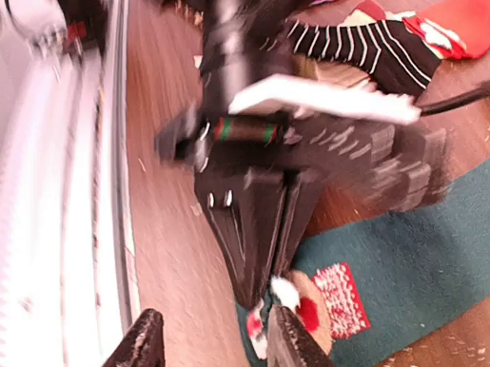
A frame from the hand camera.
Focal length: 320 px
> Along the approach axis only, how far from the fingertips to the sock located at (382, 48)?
About 0.206 m, forward only.
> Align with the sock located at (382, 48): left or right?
Right for the sock located at (382, 48).
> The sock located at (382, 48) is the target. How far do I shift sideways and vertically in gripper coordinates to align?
You'd move 0.151 m right and 0.071 m up.
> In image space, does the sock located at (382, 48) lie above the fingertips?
Yes.
